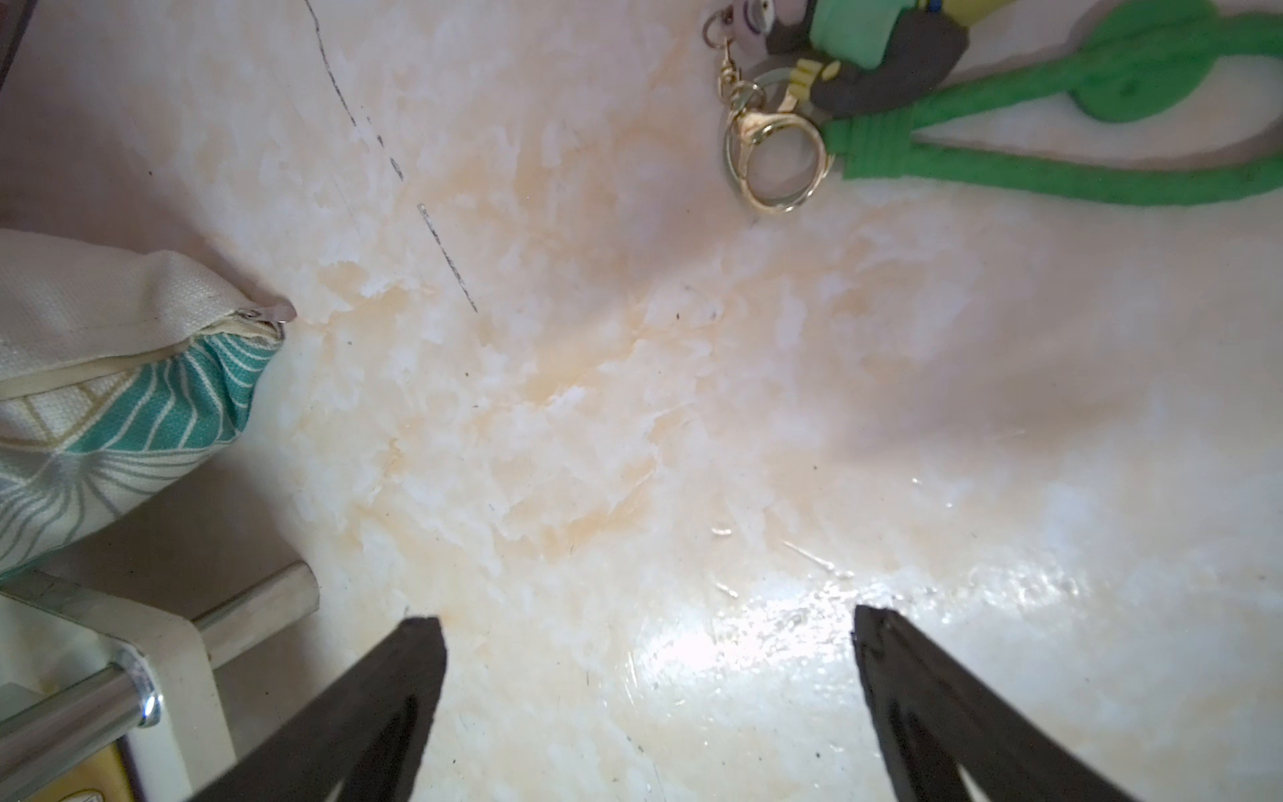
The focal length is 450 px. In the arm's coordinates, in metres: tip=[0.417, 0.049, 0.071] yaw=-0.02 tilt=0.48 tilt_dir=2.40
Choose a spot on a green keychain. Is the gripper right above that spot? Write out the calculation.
Green keychain: at (1147, 57)
Spot straight below the gripper: (714, 530)
Offset right in the image ≈ 0.090 m
Offset up in the image ≈ 0.115 m
Image right, in the arm's axes = (cos(yaw), sin(yaw)) = (cos(-0.02), sin(-0.02)) = (1.000, -0.020)
Image up, in the arm's axes = (-sin(yaw), cos(yaw)) = (0.020, 1.000)
Move = offset right · image right + offset up · image up = 0.090 · (1.000, -0.020) + 0.115 · (0.020, 1.000) = (0.092, 0.113) m
Target = tip + move = (0.417, 0.049) + (0.092, 0.113) = (0.509, 0.162) m
Length of the move = √(0.092² + 0.113²) = 0.146 m
Lined up (within 0.02 m)? 0.146 ≥ 0.02, so no
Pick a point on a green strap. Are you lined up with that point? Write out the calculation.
Green strap: at (871, 140)
Spot straight below the gripper: (714, 530)
Offset right in the image ≈ 0.039 m
Offset up in the image ≈ 0.105 m
Image right, in the arm's axes = (cos(yaw), sin(yaw)) = (cos(-0.02), sin(-0.02)) = (1.000, -0.020)
Image up, in the arm's axes = (-sin(yaw), cos(yaw)) = (0.020, 1.000)
Move = offset right · image right + offset up · image up = 0.039 · (1.000, -0.020) + 0.105 · (0.020, 1.000) = (0.041, 0.104) m
Target = tip + move = (0.417, 0.049) + (0.041, 0.104) = (0.458, 0.153) m
Length of the move = √(0.041² + 0.104²) = 0.112 m
Lined up (within 0.02 m)? 0.112 ≥ 0.02, so no
